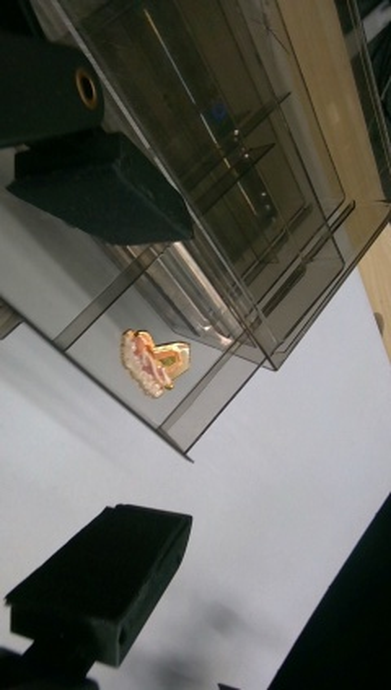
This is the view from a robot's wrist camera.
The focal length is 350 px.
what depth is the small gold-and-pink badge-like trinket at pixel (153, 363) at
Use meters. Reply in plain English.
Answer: The camera's distance to the small gold-and-pink badge-like trinket at pixel (153, 363) comes out to 0.17 m.
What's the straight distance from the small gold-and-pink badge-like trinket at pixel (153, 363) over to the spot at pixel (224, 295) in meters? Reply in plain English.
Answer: Measured point to point, the small gold-and-pink badge-like trinket at pixel (153, 363) and the spot at pixel (224, 295) are 0.05 m apart.
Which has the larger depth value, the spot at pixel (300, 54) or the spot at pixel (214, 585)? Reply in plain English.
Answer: Of the pair the spot at pixel (300, 54) and the spot at pixel (214, 585), the one farther out is the spot at pixel (214, 585).
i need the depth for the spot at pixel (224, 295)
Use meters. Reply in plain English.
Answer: The range from the camera to the spot at pixel (224, 295) is 0.16 m.
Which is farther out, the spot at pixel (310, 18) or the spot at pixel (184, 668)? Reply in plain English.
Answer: Of the spot at pixel (310, 18) and the spot at pixel (184, 668), the camera is farther from the spot at pixel (184, 668).
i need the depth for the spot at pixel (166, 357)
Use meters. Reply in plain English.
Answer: Seen from the camera, the spot at pixel (166, 357) lies at a depth of 0.17 m.
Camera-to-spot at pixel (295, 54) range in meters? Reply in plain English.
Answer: The distance between the lens and the spot at pixel (295, 54) is 0.19 m.
